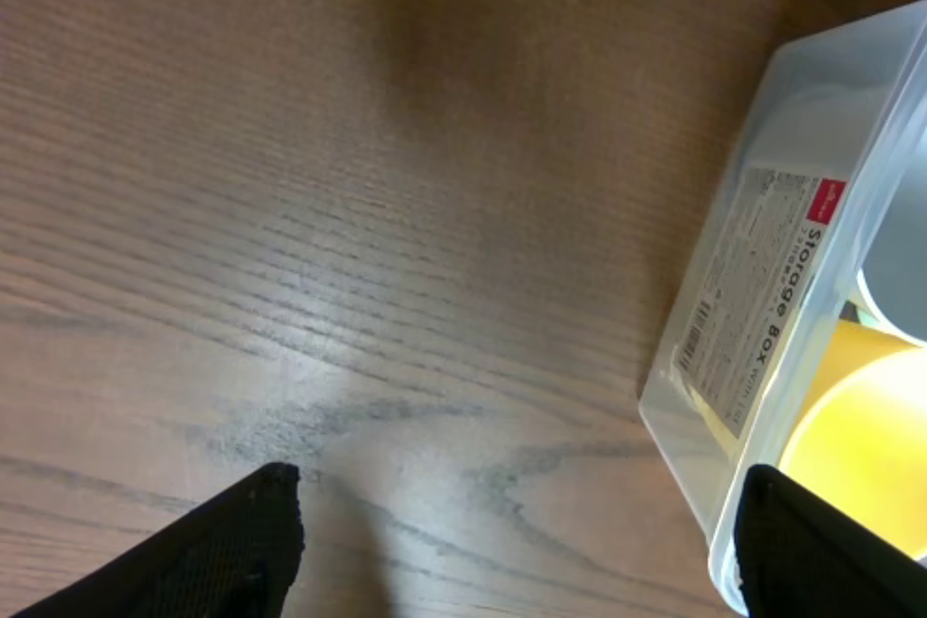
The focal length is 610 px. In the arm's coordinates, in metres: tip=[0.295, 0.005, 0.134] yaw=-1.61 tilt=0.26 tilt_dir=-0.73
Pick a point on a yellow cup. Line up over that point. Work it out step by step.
Yellow cup: at (894, 448)
Where the gripper would land: (445, 273)
Error right in the image: about 0.146 m
Error up in the image: about -0.048 m
Image right, in the arm's axes = (cos(yaw), sin(yaw)) = (cos(-1.61), sin(-1.61)) = (-0.039, -0.999)
Image up, in the arm's axes = (-sin(yaw), cos(yaw)) = (0.999, -0.039)
Move = error right * image right + error up * image up = 0.146 * (-0.039, -0.999) + (-0.048) * (0.999, -0.039) = (-0.054, -0.144) m
Goal = tip + move = (0.295, 0.005) + (-0.054, -0.144) = (0.241, -0.139) m
Length of the move = sqrt((-0.054)^2 + (-0.144)^2) = 0.154 m
Lined up before the move (within 0.02 m)? 0.154 >= 0.02, so no
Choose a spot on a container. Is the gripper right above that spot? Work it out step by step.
Container: at (802, 197)
Where the gripper would land: (445, 273)
Error right in the image: about 0.101 m
Error up in the image: about 0.036 m
Image right, in the arm's axes = (cos(yaw), sin(yaw)) = (cos(-1.61), sin(-1.61)) = (-0.039, -0.999)
Image up, in the arm's axes = (-sin(yaw), cos(yaw)) = (0.999, -0.039)
Move = error right * image right + error up * image up = 0.101 * (-0.039, -0.999) + 0.036 * (0.999, -0.039) = (0.032, -0.102) m
Goal = tip + move = (0.295, 0.005) + (0.032, -0.102) = (0.327, -0.097) m
Length of the move = sqrt(0.032^2 + (-0.102)^2) = 0.107 m
Lined up (within 0.02 m)? 0.107 >= 0.02, so no
